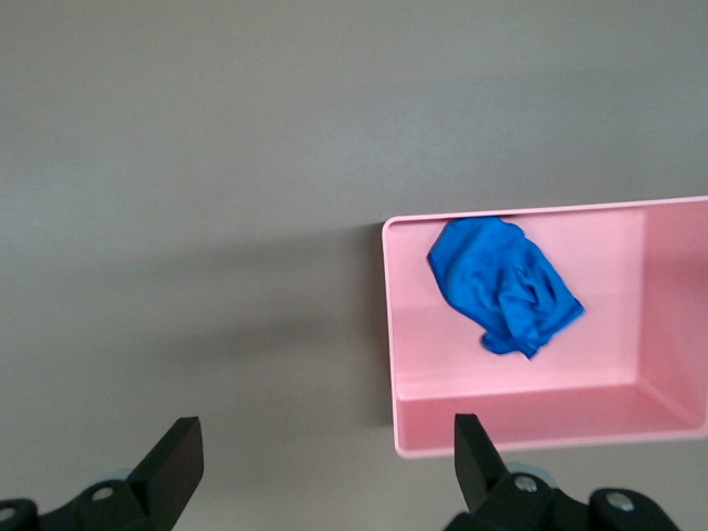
Relative to the gripper's fingertips, the cloth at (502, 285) is positioned 17.1 cm to the right, 0.5 cm up and 29.9 cm forward.
Right now, the pink bin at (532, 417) is 38.7 cm from the gripper tips.
